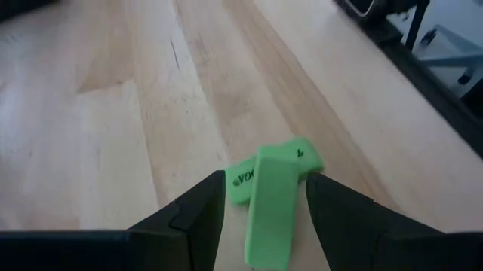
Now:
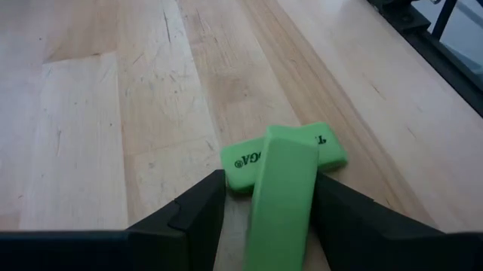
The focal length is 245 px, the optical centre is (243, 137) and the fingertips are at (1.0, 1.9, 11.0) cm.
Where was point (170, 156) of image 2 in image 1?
[188, 167]
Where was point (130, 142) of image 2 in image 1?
[155, 157]
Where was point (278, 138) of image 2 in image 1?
[266, 158]
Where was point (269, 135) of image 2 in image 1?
[258, 155]
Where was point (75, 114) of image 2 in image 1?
[109, 135]
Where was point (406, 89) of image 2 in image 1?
[382, 98]
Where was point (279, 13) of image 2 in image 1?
[270, 32]
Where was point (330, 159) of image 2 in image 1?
[308, 167]
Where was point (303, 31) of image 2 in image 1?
[291, 48]
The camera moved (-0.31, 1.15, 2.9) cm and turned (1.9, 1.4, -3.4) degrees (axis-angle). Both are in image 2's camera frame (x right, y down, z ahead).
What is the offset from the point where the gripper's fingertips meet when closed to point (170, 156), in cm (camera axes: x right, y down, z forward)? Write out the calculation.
Match in image 1: (188, 167)
Lens distortion: small
Corrected for the turn = (188, 167) rotated by (-1.9, -1.4, 3.4) degrees = (179, 172)
Shift in y = 172 - 156 = 16 px
Pixels from centre = 172 - 137 = 35 px
Depth = (focal length · move down - pixels from centre · move ahead) / shift = (245 · 1.15 - 35 · 2.9) / 16 = (281.75 - 101.5) / 16 = 180.25 / 16 = 11.3 cm
Right of the camera = (x - centre x) · depth / focal length = (170 - 243) · 11.3 / 245 = -3.4 cm
Down from the camera = (y - centre y) · depth / focal length = (156 - 137) · 11.3 / 245 = 0.9 cm
Offset = (right, down, depth) - fingertips = (-3.4, 0.9, 11.3) - (1.0, 1.9, 11.0) = (-4.4, -1.0, 0.3) cm
Between the fingers? maybe
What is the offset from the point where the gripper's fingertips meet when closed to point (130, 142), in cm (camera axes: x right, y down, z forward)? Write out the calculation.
Match in image 1: (155, 157)
Lens distortion: small
Corrected for the turn = (155, 157) rotated by (-1.9, -1.4, 3.4) degrees = (147, 160)
Shift in y = 160 - 142 = 18 px
Pixels from centre = 160 - 137 = 23 px
Depth = (focal length · move down - pixels from centre · move ahead) / shift = (245 · 1.15 - 23 · 2.9) / 18 = (281.75 - 66.7) / 18 = 215.05 / 18 = 11.9 cm
Right of the camera = (x - centre x) · depth / focal length = (130 - 243) · 11.9 / 245 = -5.5 cm
Down from the camera = (y - centre y) · depth / focal length = (142 - 137) · 11.9 / 245 = 0.2 cm
Offset = (right, down, depth) - fingertips = (-5.5, 0.2, 11.9) - (1.0, 1.9, 11.0) = (-6.5, -1.7, 0.9) cm
Between the fingers? no
